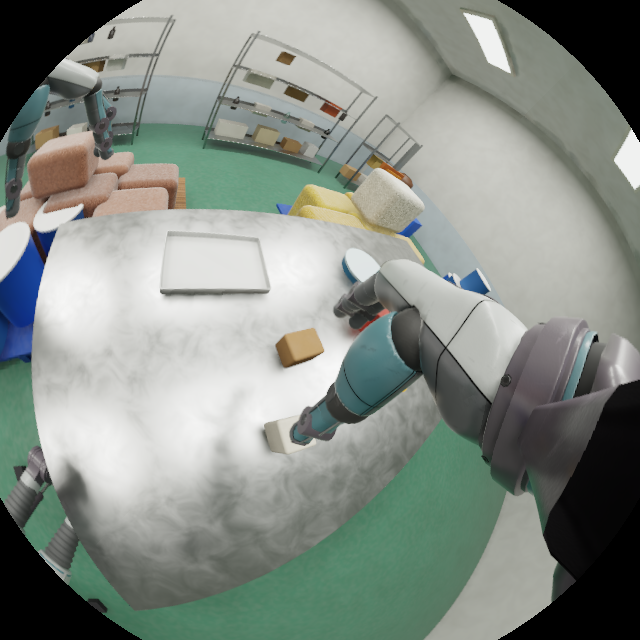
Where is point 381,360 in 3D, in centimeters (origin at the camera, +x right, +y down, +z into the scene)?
(2.8, 1.8, 9.5)

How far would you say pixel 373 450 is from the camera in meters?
0.47

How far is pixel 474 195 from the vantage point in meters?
3.24

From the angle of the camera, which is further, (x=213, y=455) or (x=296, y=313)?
(x=296, y=313)

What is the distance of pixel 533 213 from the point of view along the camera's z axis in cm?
238.8

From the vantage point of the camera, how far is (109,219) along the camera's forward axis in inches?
13.74

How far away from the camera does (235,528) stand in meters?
0.24

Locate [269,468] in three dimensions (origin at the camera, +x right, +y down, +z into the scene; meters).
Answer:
(-0.093, 0.274, 0.336)

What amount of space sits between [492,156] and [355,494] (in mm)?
5564

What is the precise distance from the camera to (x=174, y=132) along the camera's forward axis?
2.00 m

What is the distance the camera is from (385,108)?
330.6 centimetres

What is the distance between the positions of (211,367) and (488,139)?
5.79 meters

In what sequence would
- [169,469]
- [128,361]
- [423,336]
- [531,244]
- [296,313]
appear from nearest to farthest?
[423,336] → [169,469] → [128,361] → [296,313] → [531,244]

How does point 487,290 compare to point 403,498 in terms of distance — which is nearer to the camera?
point 403,498

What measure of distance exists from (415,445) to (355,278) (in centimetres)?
56.4

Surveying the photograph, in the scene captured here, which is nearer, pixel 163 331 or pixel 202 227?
pixel 163 331

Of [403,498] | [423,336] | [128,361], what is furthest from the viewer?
[403,498]

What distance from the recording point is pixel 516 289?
3.02 metres

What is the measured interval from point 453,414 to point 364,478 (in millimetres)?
490

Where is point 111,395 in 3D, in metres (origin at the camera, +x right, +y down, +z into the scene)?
(-0.357, 0.129, 0.241)

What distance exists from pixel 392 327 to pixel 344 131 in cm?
572.9

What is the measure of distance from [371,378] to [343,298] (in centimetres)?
13.6

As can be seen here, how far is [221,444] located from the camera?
12.44 inches
